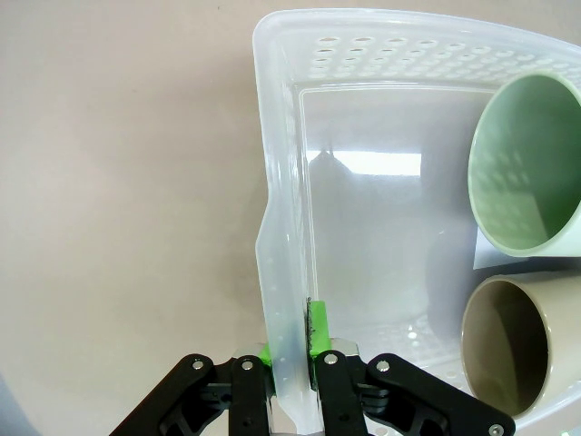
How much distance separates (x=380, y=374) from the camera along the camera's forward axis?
99mm

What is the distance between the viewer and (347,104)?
0.17m

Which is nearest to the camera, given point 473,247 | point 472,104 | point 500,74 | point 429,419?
point 429,419

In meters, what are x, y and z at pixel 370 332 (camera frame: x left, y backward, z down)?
(-0.053, -0.205, 0.073)

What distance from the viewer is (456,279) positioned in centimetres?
19.5

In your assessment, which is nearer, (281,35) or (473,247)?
(281,35)

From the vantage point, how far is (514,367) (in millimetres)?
164

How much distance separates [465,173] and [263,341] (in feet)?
0.54

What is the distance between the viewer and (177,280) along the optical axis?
0.669 feet

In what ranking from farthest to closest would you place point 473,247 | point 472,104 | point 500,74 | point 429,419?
point 473,247 > point 472,104 > point 500,74 > point 429,419

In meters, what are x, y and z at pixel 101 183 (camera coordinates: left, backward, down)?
(0.121, -0.187, -0.025)

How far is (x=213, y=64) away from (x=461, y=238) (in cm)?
18.0

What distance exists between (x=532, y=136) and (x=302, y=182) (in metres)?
0.14

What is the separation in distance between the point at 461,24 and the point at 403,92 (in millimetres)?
75

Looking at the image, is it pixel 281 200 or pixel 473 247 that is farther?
pixel 473 247

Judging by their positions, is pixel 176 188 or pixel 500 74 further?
pixel 176 188

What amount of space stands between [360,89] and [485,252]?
13.0 cm

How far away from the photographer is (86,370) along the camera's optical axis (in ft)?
0.77

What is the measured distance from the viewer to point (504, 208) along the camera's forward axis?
159 mm

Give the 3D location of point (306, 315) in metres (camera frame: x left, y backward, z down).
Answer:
(-0.007, -0.141, 0.041)

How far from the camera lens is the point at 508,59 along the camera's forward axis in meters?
0.11

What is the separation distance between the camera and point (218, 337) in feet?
0.71

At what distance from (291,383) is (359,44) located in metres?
0.13
